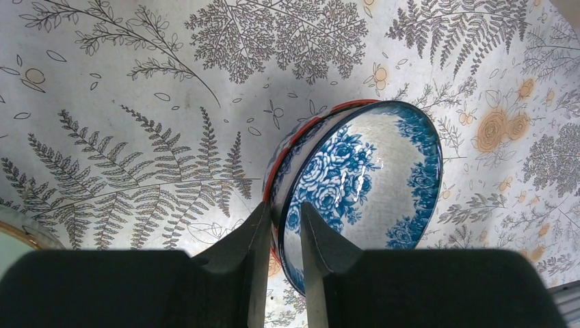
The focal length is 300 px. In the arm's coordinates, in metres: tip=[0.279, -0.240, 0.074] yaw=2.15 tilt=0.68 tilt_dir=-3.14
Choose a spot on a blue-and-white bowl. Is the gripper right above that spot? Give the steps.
Blue-and-white bowl: pixel (356, 177)
Where the gripper would land: (251, 168)
Gap right in the picture ≈ 0.055 m
Gap up in the picture ≈ 0.001 m
Picture right, in the arm's axes = (cos(yaw), sin(yaw)) = (cos(2.15), sin(2.15)) = (-0.547, 0.837)
Picture up, in the arm's axes = (-sin(yaw), cos(yaw)) = (-0.837, -0.547)
Move = gap right * picture right + gap up * picture up = 0.055 * (-0.547, 0.837) + 0.001 * (-0.837, -0.547) = (-0.031, 0.045) m
Goal = tip + move = (0.279, -0.240) + (-0.031, 0.045) = (0.248, -0.195) m
Distance to move = sqrt((-0.031)^2 + 0.045^2) = 0.055 m
Lined up (within 0.02 m)? 0.055 >= 0.02, so no
